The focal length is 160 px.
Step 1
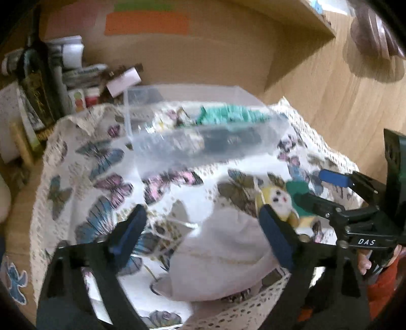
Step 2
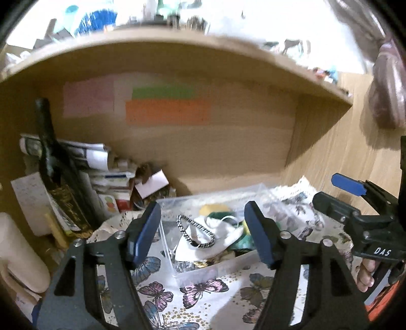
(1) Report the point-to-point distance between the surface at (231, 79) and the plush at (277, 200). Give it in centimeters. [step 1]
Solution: 41.1
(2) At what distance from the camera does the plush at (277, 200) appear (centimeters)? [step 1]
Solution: 15.9
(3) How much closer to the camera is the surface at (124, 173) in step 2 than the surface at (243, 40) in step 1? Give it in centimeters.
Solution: 7.4
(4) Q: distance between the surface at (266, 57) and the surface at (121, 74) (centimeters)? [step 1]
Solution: 45.3
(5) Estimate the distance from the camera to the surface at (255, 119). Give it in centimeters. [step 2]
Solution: 42.3
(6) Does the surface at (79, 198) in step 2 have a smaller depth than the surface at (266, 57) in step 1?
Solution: Yes.
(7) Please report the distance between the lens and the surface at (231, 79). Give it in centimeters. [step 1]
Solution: 43.2
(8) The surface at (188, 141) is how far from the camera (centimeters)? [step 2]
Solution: 39.3
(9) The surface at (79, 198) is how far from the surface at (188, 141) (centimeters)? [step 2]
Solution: 28.4
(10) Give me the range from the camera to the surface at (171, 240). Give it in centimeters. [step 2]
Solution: 28.5
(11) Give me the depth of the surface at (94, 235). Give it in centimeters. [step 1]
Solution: 12.0
